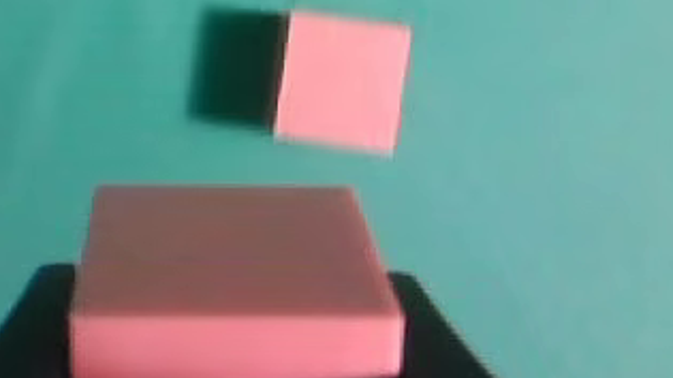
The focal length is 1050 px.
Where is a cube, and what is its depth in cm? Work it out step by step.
Pixel: (342, 77)
Endpoints: (333, 144), (351, 17)
Size in pixels = sqrt((351 - 333)**2 + (144 - 17)**2) = 128 px
True size ~ 3.3 cm
Depth = focal length * true size / size in pixels = 1050 * 3.3 / 128 = 27.1 cm
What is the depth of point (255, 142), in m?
0.288
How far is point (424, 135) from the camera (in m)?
0.293
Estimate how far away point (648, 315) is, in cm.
29.7
